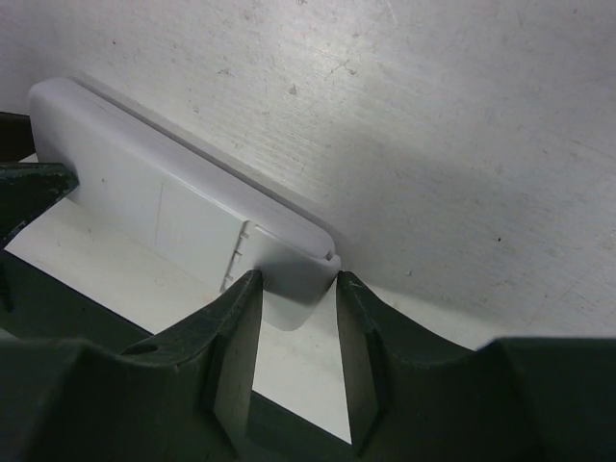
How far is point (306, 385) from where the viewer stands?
216 mm

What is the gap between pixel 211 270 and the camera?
15.7cm

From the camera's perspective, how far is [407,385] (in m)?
0.048

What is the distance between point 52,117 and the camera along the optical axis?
143 mm

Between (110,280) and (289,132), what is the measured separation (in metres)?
0.169

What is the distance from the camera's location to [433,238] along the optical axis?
0.130 m

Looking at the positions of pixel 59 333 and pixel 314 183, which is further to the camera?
pixel 59 333

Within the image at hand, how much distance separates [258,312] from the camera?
131 mm

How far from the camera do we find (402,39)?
100mm

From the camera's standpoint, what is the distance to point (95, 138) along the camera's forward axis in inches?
5.49

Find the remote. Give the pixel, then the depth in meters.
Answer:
(164, 192), 0.142 meters

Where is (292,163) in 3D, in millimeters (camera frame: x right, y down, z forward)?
(-5, -24, 135)

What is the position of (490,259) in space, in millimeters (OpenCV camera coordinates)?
(62, 10, 127)

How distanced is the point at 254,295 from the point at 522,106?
0.303ft

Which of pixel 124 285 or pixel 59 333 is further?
pixel 59 333

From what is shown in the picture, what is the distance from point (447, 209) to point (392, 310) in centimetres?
4.3

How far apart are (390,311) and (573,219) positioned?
62 millimetres

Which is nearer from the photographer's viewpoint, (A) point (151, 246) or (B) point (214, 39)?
(B) point (214, 39)
